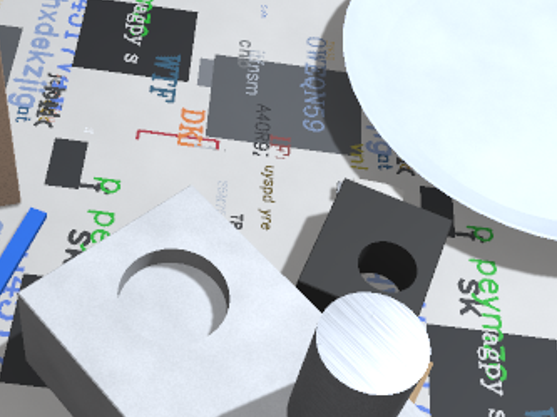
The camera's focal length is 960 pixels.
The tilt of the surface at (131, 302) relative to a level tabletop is 0 degrees.
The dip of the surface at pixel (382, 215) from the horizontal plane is 0 degrees.
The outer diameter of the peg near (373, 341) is 3.6 cm.
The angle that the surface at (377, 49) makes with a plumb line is 60 degrees.
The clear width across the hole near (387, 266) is 2.6 cm.
